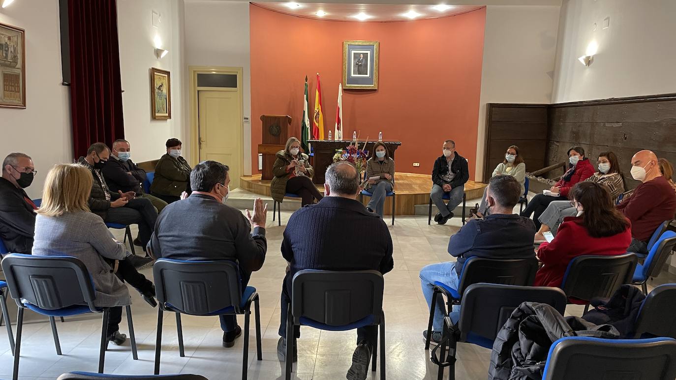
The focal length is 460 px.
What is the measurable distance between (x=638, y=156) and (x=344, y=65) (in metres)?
6.31

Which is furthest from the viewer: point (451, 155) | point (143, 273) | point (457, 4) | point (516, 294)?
point (457, 4)

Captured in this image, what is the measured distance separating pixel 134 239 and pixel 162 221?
10.8 feet

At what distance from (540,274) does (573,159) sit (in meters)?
3.40

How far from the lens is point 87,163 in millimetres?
4398

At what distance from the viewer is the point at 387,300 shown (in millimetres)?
3732

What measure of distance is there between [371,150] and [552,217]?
12.9 ft

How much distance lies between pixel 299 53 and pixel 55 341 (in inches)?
296

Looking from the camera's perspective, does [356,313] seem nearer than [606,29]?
Yes

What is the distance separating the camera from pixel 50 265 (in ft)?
7.24

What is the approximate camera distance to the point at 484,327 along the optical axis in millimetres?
2141

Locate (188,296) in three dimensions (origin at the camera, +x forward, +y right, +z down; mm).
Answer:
(2311, -743, 529)

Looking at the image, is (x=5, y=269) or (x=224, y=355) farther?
(x=224, y=355)

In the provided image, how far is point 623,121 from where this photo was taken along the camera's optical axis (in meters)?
5.96

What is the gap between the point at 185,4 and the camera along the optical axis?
27.0 ft

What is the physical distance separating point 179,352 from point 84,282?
2.56ft

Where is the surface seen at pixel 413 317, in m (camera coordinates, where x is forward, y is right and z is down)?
(3.41, 0.55, 0.94)

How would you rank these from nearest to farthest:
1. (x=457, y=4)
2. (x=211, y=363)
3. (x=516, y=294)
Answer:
(x=516, y=294) → (x=211, y=363) → (x=457, y=4)

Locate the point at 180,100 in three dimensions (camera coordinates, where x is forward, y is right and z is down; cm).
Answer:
(822, -278, -159)

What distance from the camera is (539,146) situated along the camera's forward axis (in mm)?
8602

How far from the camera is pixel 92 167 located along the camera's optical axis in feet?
14.4

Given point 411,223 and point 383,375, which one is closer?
point 383,375

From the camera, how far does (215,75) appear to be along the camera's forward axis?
27.8ft
